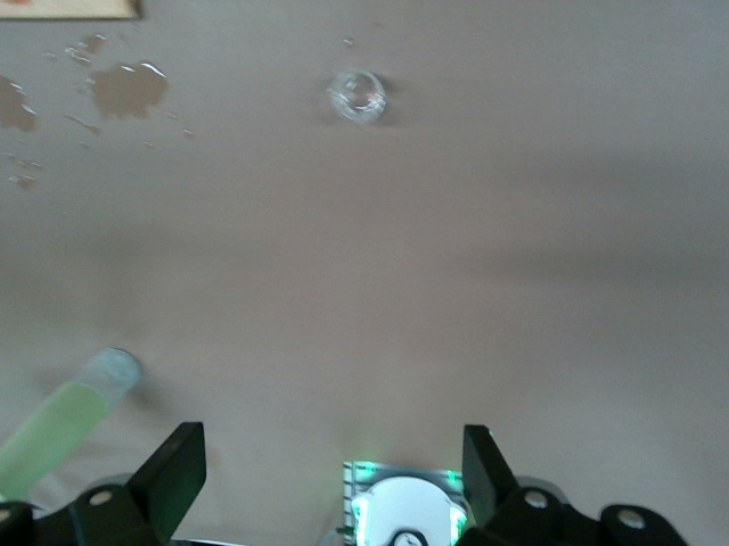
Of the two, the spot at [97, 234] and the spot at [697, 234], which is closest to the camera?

The spot at [697, 234]

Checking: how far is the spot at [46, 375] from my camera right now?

28.3 in

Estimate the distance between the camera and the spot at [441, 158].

19.5 in

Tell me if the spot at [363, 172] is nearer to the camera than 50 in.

Yep

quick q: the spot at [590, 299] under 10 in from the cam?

Nope

